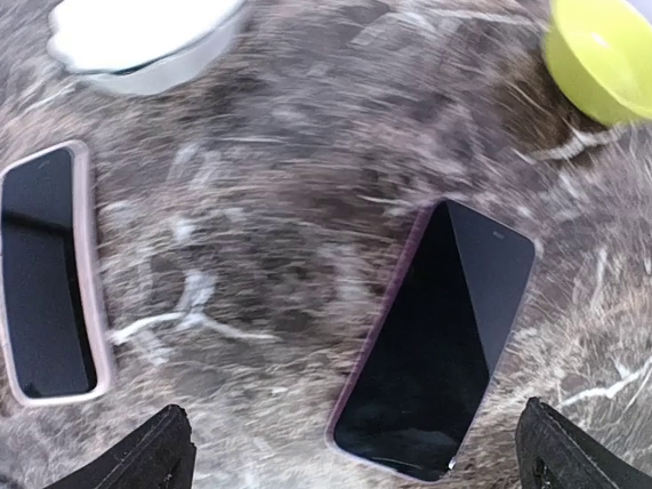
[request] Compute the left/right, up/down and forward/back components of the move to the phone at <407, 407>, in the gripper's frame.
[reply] 2.6 centimetres to the right, 7.2 centimetres down, 6.8 centimetres forward.
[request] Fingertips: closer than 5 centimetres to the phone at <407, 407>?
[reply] No.
